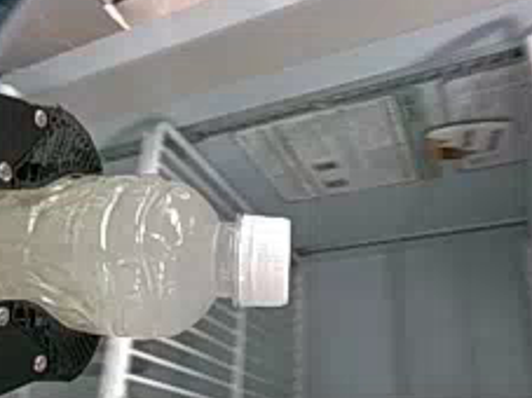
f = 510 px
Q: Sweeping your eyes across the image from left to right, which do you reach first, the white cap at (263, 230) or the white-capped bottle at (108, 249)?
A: The white-capped bottle
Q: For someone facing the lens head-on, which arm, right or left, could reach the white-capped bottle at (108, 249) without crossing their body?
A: Right
